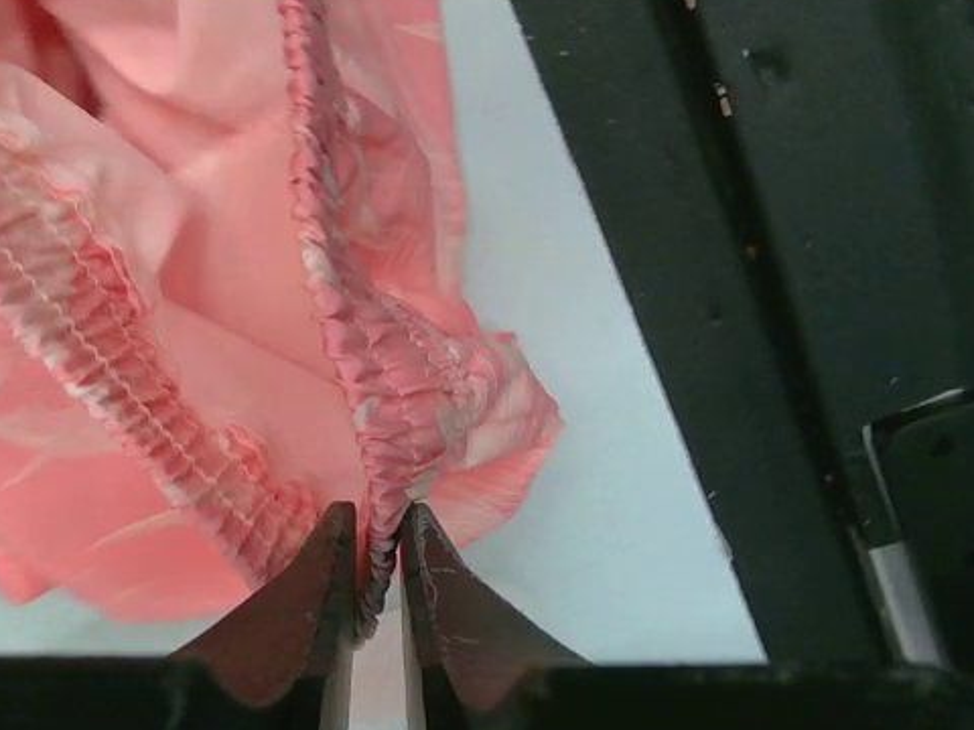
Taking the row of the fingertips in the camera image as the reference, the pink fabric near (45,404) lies above it.
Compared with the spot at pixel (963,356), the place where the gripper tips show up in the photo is lower.
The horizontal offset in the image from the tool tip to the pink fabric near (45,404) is 103 mm to the left.
